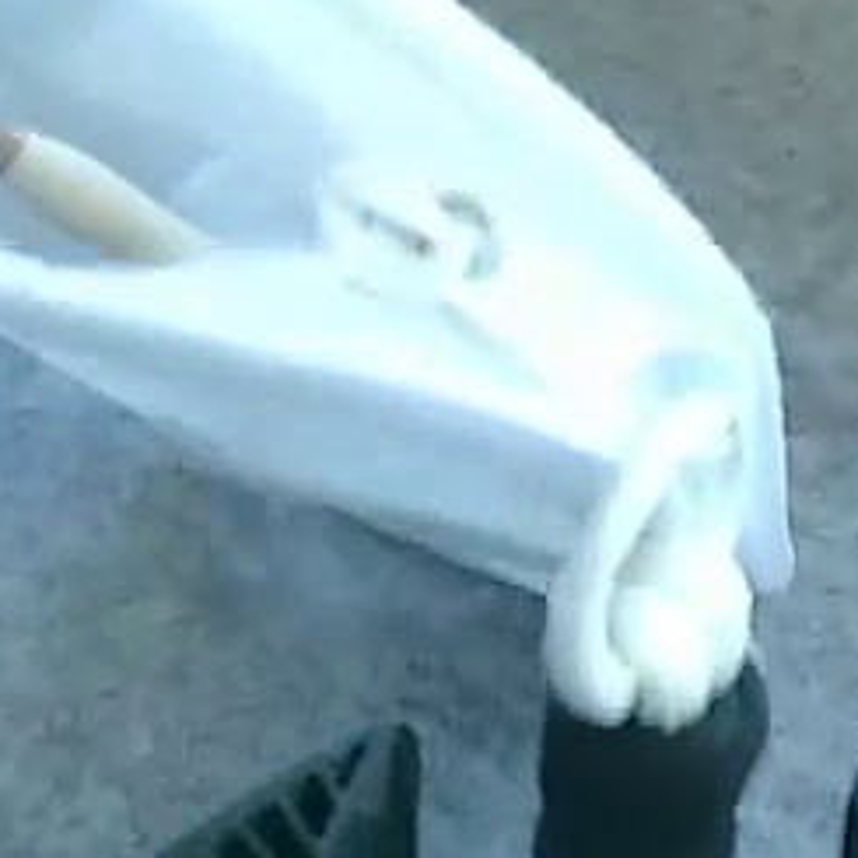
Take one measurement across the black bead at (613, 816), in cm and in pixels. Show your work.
True size ~ 1.6 cm
Opposite edges: (539, 811), (738, 825)
Apparent size = sqrt((738 - 539)**2 + (825 - 811)**2) = 199 px
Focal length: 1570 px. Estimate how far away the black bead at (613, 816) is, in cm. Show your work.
Distance = focal length * true size / apparent size = 1570 * 1.6 / 199 = 12.6 cm
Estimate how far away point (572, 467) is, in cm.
10.5
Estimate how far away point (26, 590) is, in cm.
29.6
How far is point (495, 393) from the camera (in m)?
0.104
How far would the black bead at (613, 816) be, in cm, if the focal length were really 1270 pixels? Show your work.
Distance = focal length * true size / apparent size = 1270 * 1.6 / 199 = 10.2 cm
